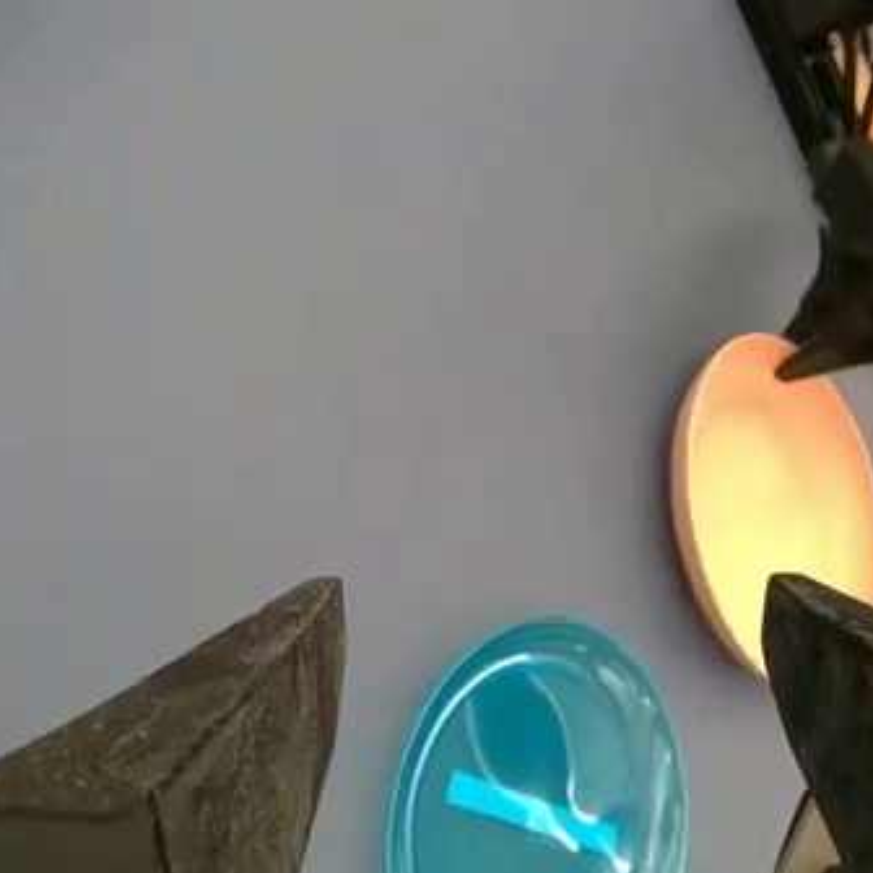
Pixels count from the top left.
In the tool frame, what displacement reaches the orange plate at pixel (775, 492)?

right by 15.2 cm, down by 11.8 cm, forward by 35.4 cm

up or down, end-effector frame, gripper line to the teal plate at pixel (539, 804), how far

down by 18.3 cm

